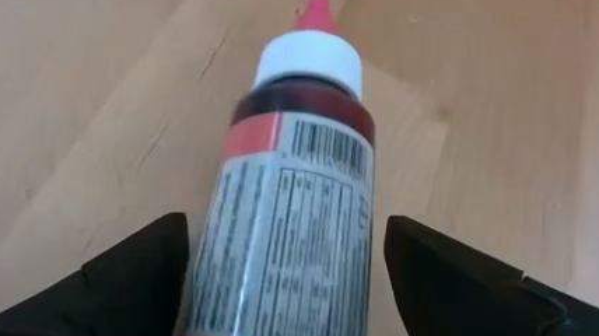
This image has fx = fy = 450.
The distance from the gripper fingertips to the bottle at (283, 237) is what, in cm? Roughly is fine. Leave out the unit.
3

